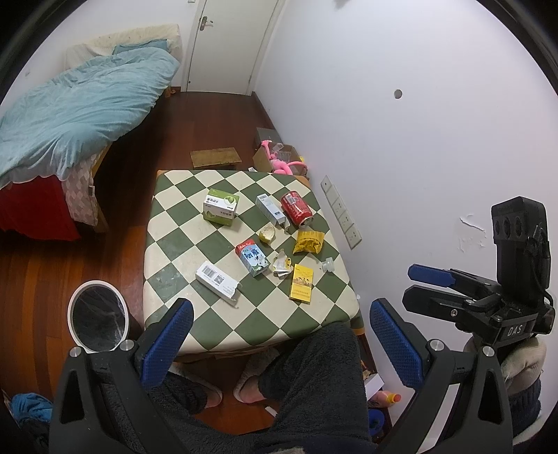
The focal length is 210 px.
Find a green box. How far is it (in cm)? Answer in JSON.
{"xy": [220, 206], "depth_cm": 54.4}
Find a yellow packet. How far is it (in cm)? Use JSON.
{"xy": [301, 282], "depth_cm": 56.1}
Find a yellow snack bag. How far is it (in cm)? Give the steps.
Position in the image: (308, 240)
Edges: (295, 241), (323, 242)
Span in the image = sqrt((323 - 295)^2 + (242 - 241)^2) = 28 px
Physical span ≈ 8.0 cm
Distance from the camera = focal length * physical span / span in the image = 210 * 8.0 / 28 = 60.0 cm
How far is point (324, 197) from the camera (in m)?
1.225
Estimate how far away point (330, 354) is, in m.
0.427
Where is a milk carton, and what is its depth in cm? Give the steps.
Position in the image: (252, 256)
Edges: (242, 242), (263, 272)
Span in the image = sqrt((263 - 242)^2 + (272 - 242)^2) = 37 px
Physical span ≈ 9.3 cm
Distance from the camera = focal length * physical span / span in the image = 210 * 9.3 / 37 = 52.8 cm
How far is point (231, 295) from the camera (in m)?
0.460
